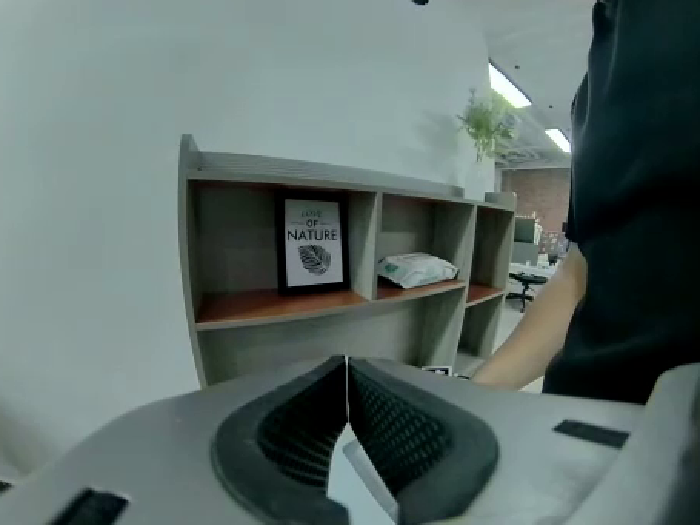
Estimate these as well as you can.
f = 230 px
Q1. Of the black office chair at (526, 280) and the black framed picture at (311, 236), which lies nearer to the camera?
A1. black framed picture

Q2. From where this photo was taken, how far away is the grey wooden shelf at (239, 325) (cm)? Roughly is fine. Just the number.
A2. 32

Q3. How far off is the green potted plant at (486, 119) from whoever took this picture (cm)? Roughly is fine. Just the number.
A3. 54

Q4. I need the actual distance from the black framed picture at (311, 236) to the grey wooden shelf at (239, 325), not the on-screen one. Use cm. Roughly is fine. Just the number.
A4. 22

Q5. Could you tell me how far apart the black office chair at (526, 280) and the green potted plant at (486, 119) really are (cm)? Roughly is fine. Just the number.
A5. 351

